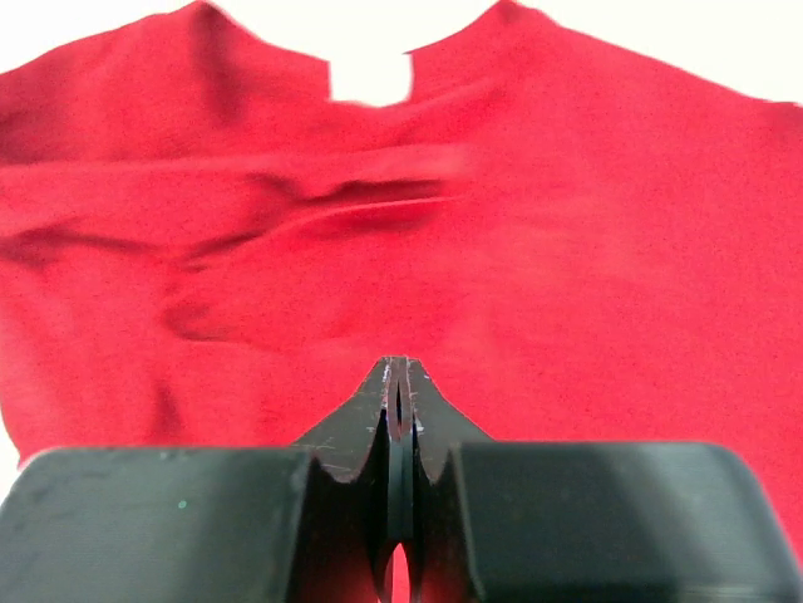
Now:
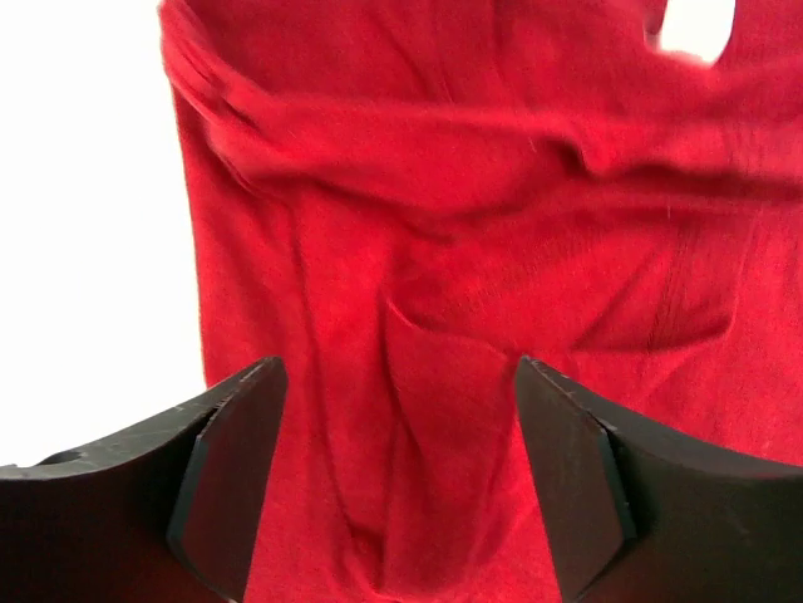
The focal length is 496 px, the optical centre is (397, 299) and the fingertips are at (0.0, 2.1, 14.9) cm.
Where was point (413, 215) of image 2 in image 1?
[169, 252]
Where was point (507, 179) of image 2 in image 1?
[241, 211]
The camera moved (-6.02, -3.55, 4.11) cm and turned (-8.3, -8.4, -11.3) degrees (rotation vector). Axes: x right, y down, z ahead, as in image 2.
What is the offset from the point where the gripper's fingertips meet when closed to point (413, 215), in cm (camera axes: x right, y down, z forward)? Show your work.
Same point in image 1: (169, 252)
Lens distortion: small
With the camera's turn undone = (169, 252) rotated by (8.3, 8.4, 11.3) degrees = (266, 147)
Parallax in x = 266 - 413 = -147 px
Pixels from centre = 266 - 397 = -131 px
Depth = (focal length · move right - pixels from centre · move ahead) / parallax = (496 · (-6.02) - (-131) · 4.11) / (-147) = (-2985.92 - (-538.41)) / (-147) = -2447.51 / (-147) = 16.6 cm
Right of the camera = (x - centre x) · depth / focal length = (413 - 397) · 16.6 / 496 = 0.5 cm
Down from the camera = (y - centre y) · depth / focal length = (215 - 299) · 16.6 / 496 = -2.8 cm
Offset = (right, down, depth) - fingertips = (0.5, -2.8, 16.6) - (0.0, 2.1, 14.9) = (0.5, -4.9, 1.7) cm
Would the fingertips close on that exact spot? no
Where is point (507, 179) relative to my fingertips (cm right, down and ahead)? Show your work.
Same point in image 1: (241, 211)
Lens distortion: small
With the camera's turn undone = (241, 211) rotated by (8.3, 8.4, 11.3) degrees = (340, 116)
Parallax in x = 340 - 507 = -167 px
Pixels from centre = 340 - 397 = -57 px
Depth = (focal length · move right - pixels from centre · move ahead) / parallax = (496 · (-6.02) - (-57) · 4.11) / (-167) = (-2985.92 - (-234.27)) / (-167) = -2751.65 / (-167) = 16.5 cm
Right of the camera = (x - centre x) · depth / focal length = (507 - 397) · 16.5 / 496 = 3.7 cm
Down from the camera = (y - centre y) · depth / focal length = (179 - 299) · 16.5 / 496 = -4.0 cm
Offset = (right, down, depth) - fingertips = (3.7, -4.0, 16.5) - (0.0, 2.1, 14.9) = (3.7, -6.1, 1.6) cm
Would the fingertips close on that exact spot? no
